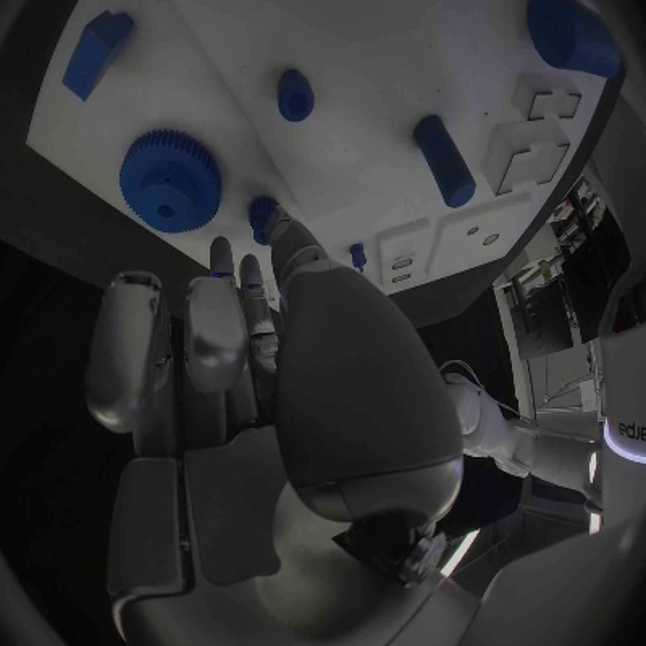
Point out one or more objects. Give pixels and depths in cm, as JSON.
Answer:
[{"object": "longer blue cylinder", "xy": [443, 157], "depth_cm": 7.9}, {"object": "short blue peg", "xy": [294, 96], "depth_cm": 5.6}, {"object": "blue gear", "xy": [170, 180], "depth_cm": 8.0}]

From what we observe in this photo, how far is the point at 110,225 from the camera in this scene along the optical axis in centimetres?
10.8

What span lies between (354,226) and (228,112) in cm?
12.5

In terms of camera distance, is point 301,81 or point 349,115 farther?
point 349,115

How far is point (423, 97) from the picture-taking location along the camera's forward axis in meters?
0.073

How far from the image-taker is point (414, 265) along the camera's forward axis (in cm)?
24.8

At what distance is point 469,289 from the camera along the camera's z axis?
0.429m

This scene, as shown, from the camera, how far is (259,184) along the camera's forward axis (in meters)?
0.120

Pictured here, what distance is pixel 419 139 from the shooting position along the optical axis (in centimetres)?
8.8

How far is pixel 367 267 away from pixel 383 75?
188mm

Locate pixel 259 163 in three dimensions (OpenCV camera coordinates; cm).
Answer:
(-3.5, -7.3, 10.7)

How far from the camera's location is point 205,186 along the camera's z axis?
97mm

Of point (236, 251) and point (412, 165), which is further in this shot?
point (236, 251)

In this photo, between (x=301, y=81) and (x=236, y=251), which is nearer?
(x=301, y=81)

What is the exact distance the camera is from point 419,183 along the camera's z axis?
0.140 m

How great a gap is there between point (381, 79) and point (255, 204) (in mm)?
96

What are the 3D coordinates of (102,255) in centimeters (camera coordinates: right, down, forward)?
(-20.8, -4.6, 13.1)

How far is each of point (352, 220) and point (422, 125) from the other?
9.0 cm
